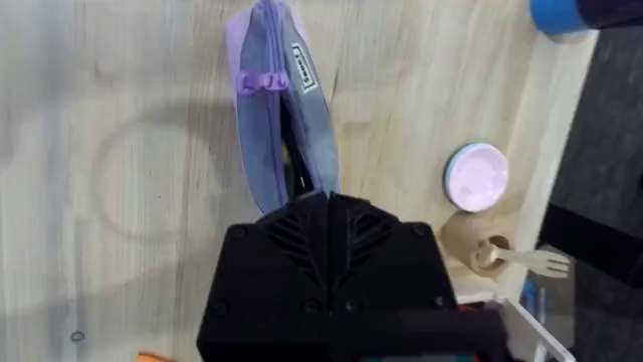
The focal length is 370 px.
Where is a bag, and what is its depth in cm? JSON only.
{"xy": [286, 139], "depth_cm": 28.4}
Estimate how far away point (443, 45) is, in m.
0.39
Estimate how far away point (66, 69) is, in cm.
30.6
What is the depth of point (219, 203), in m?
0.37
